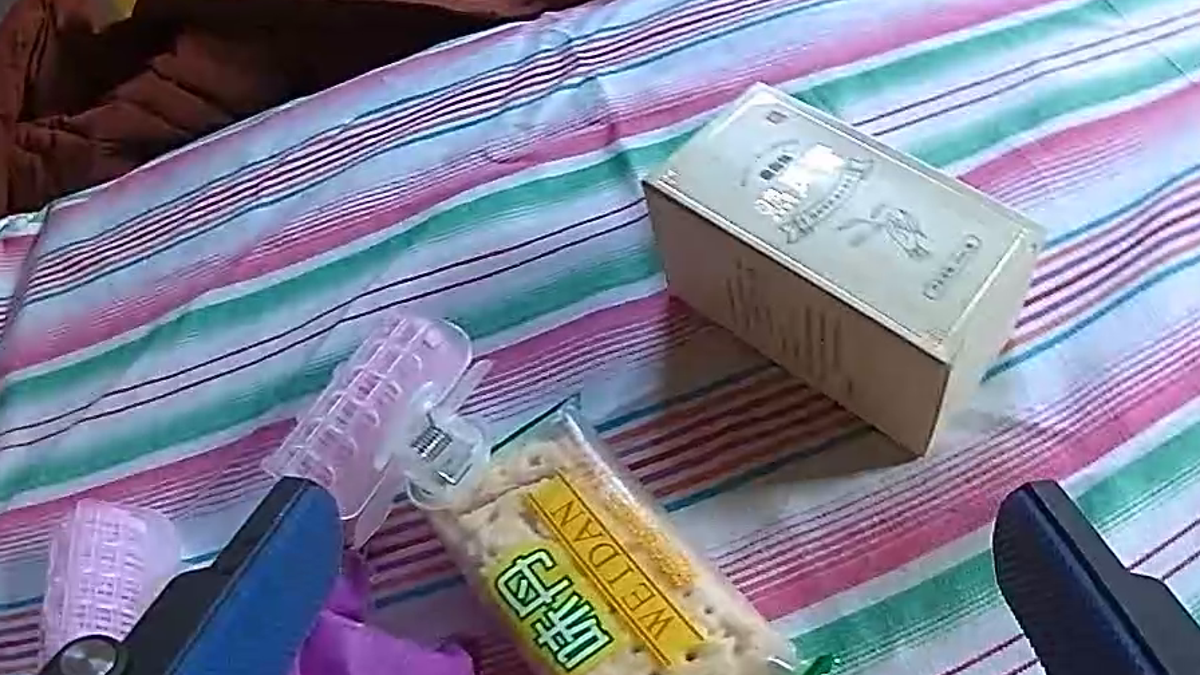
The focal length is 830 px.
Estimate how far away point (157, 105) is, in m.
0.417
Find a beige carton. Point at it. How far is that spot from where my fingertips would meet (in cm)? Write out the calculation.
Where the fingertips would meet: pixel (672, 475), depth ≈ 12.9 cm
Beige carton: pixel (836, 255), depth ≈ 20.1 cm
Forward = object depth - fingertip depth = 20.1 - 12.9 = 7.2 cm
Right of the fingertips ≈ 4.1 cm
Down from the fingertips ≈ -3.5 cm
Distance = sqrt(forward^2 + right^2 + down^2) = sqrt(7.2^2 + 4.1^2 + (-3.5)^2) = 9.0 cm
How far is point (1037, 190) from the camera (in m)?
0.265
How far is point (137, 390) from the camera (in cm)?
26.4
